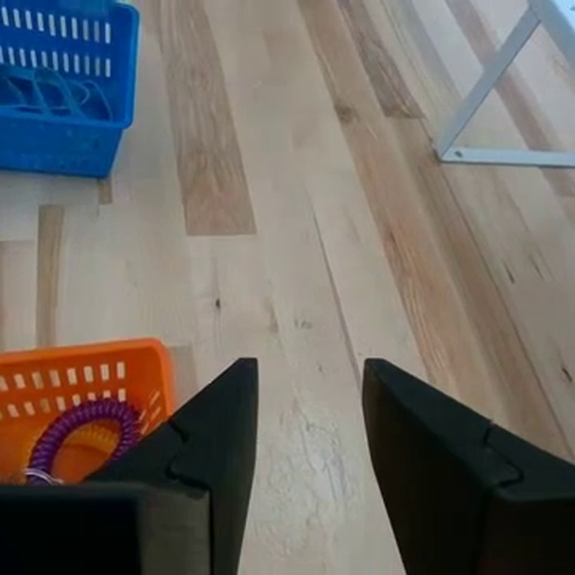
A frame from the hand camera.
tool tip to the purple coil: 0.162 metres.
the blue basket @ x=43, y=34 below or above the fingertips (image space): Above.
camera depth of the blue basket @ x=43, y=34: 0.343 metres.
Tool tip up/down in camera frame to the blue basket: Up.
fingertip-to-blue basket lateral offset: 0.157 metres to the left.
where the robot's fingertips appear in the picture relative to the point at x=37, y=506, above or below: Above.
